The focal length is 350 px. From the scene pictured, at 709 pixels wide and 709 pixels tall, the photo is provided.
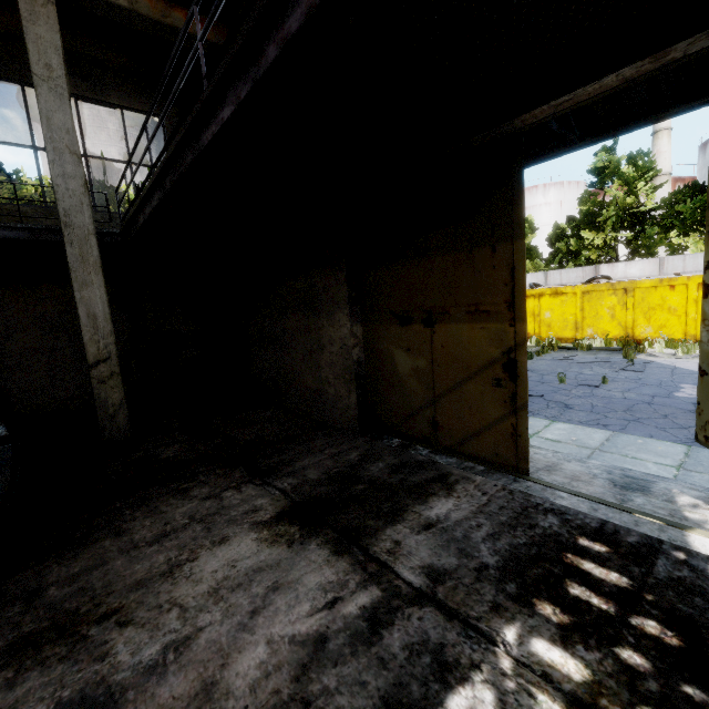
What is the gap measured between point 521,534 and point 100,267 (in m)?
7.49

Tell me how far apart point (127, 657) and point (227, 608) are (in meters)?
0.66

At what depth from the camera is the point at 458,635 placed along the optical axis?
2.36m

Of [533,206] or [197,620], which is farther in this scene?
[533,206]

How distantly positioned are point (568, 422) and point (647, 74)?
5732mm

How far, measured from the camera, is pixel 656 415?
691 cm

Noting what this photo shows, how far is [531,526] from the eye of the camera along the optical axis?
3.38 metres

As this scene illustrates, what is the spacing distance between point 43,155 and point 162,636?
89.7 m

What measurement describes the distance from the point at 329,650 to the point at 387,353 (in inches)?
158

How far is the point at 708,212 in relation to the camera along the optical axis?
14.2 feet

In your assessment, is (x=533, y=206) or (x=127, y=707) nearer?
(x=127, y=707)

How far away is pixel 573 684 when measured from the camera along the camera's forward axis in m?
2.01

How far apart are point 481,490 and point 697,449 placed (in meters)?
4.05

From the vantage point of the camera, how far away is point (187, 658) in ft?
7.75

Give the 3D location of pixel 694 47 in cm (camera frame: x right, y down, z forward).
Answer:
(249, -226, 260)

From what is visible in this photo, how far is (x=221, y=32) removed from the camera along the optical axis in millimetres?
7391

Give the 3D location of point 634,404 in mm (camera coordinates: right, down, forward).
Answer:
(6020, 1085, 7629)

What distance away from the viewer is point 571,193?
50062 mm

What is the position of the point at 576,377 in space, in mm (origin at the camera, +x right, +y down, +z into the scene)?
(6481, 663, 10344)

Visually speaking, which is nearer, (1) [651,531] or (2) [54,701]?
(2) [54,701]

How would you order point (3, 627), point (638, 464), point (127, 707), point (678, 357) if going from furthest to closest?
point (678, 357) > point (638, 464) > point (3, 627) > point (127, 707)

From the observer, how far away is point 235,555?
3.33 metres

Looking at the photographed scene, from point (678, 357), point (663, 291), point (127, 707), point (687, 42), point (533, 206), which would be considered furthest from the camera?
point (533, 206)
